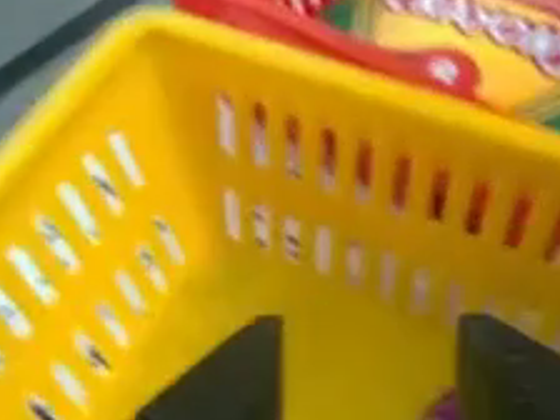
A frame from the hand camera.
how far away is pixel (141, 196) from the camera in this shot
Use inches. Number only.
Answer:
6
Pixel (188, 381) and pixel (438, 306): which one is nearer to the camera?
Answer:
pixel (188, 381)
Estimate how far pixel (323, 311) lies from pixel (188, 381) in the physical scene. Use inches. Number only.
Answer:
3
